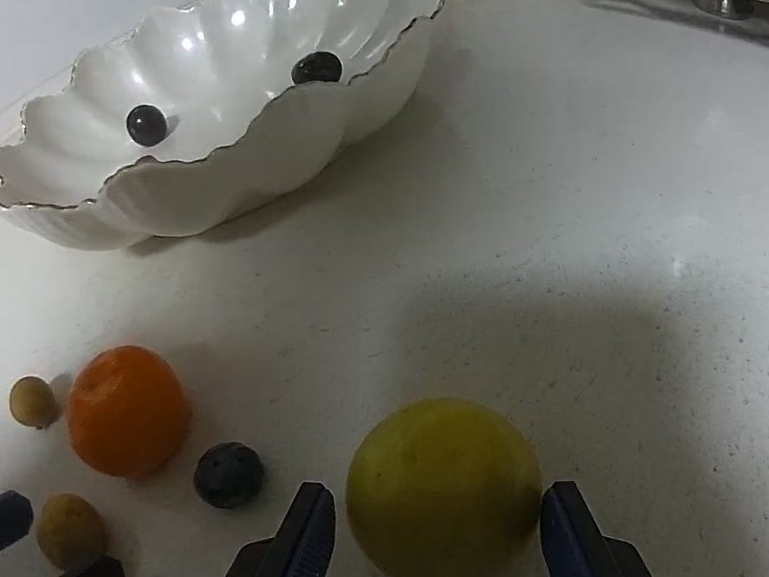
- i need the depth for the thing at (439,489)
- Approx. 0.109 m.
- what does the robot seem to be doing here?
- Picking up a yellow-green round fruit
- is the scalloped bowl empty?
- No, there are small dark round items in it.
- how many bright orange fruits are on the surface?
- There is one bright orange fruit.
